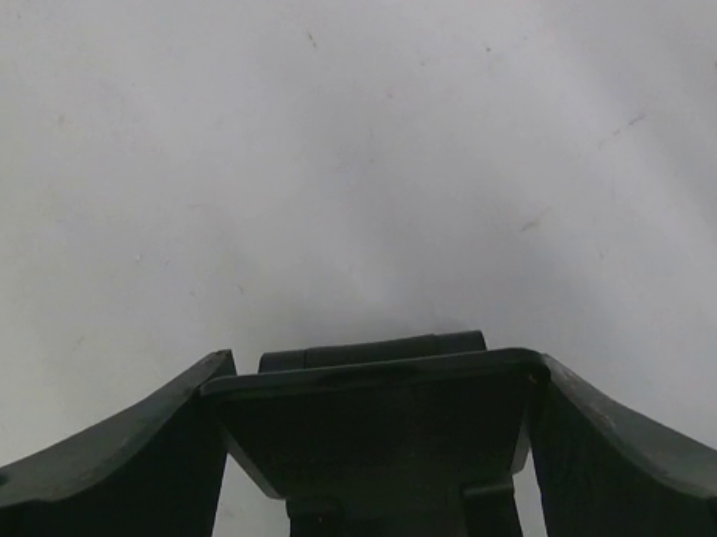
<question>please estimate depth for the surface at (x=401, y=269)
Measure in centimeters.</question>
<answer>It's about 24.3 cm away.</answer>
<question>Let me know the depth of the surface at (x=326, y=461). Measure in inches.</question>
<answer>About 5.7 in.</answer>
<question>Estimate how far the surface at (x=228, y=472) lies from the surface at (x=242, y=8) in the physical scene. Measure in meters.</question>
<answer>It comes to 0.202 m.</answer>
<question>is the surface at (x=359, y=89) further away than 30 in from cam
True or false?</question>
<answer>false</answer>
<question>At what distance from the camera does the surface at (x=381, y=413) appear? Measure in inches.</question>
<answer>Roughly 5.0 in from the viewpoint.</answer>
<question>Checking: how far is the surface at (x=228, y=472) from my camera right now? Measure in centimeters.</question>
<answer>23.4 cm, roughly.</answer>
